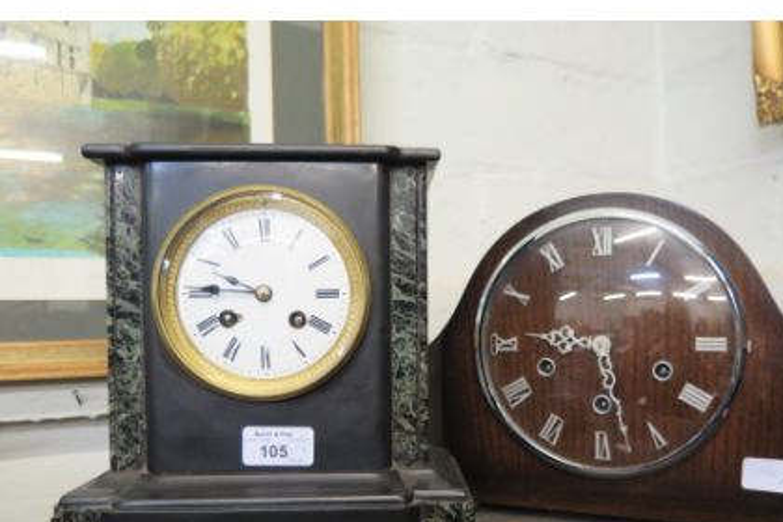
Width of the dark brown dial at pixel (610, 342) greater than 10 centimeters? Return a boolean.
True
Would you say the white enamel dial at pixel (261, 293) is wider than 30 centimeters? Return a boolean.
False
camera to the dark brown dial at pixel (610, 342) distance pls
In centimeters, please. Leave out the unit.
65.0
Determine the distance from the white enamel dial at pixel (261, 293) to the dark brown dial at pixel (610, 342). In centimeters, please. Leave out the unit.
23.7
